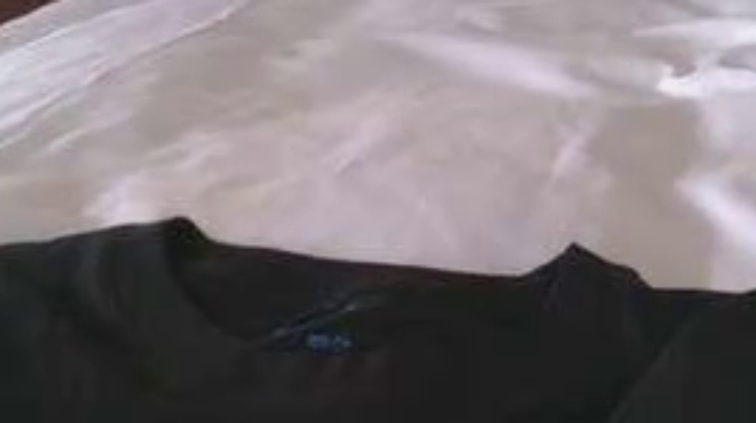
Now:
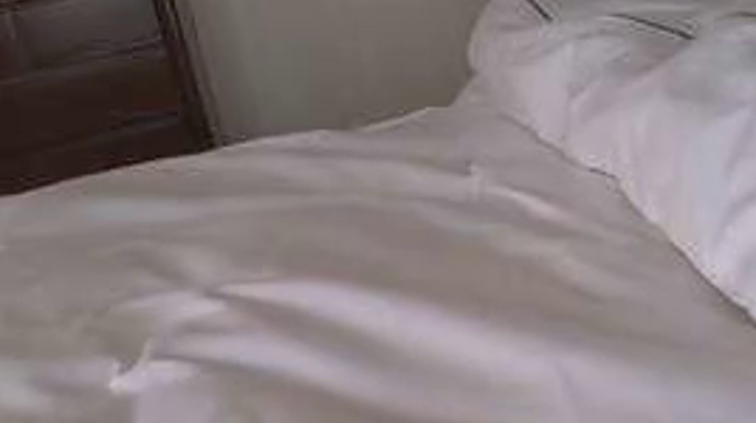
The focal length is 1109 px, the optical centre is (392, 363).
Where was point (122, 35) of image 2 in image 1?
out of view
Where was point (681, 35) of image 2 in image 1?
out of view
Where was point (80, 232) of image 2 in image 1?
out of view
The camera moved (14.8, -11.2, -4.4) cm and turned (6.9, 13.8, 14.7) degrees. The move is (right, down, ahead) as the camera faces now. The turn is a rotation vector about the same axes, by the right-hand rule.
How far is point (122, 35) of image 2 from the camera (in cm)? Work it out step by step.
Match in image 1: out of view, so can't triangulate
Depth by eye ≈ 279.0 cm
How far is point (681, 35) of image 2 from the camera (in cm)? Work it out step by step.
Match in image 1: out of view, so can't triangulate
Depth by eye ≈ 90.4 cm
